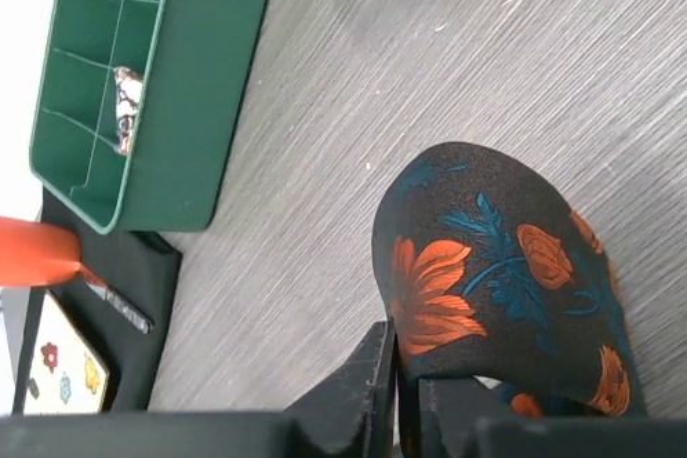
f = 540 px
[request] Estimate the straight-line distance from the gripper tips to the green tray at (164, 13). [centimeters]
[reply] 34.9cm
